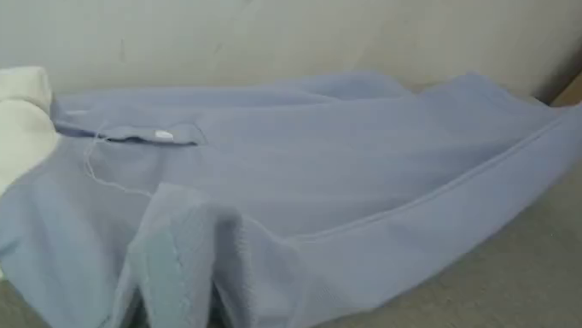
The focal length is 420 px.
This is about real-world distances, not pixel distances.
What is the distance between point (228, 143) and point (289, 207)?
7.5 cm

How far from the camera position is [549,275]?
31.3 cm

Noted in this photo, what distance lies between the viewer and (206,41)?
44.0cm

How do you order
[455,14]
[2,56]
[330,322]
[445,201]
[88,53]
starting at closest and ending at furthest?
[330,322] → [445,201] → [2,56] → [88,53] → [455,14]

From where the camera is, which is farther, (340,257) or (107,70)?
(107,70)

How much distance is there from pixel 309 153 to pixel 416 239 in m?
0.09

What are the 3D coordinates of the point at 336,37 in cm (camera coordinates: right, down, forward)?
(5.2, -15.5, 56.2)

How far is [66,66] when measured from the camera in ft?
1.17

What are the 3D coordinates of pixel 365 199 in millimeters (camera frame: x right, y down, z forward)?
(44, 22, 273)

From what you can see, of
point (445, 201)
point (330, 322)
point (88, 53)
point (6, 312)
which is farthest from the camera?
point (88, 53)

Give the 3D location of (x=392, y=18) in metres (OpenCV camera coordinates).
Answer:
(0.125, -0.185, 0.601)

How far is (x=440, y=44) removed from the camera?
0.72m

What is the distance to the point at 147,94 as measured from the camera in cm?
30.0

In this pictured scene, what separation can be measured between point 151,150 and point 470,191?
0.20 meters

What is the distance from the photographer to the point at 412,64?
0.72 metres

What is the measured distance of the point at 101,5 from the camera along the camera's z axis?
341mm

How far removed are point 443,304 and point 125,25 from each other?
33.0cm

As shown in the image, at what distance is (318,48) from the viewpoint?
21.83 inches

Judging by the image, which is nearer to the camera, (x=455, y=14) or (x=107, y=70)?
(x=107, y=70)

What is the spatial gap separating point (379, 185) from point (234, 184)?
9.5cm

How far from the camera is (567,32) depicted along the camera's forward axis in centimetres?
99.0

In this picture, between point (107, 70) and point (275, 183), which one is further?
point (107, 70)

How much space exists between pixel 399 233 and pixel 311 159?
0.08 metres
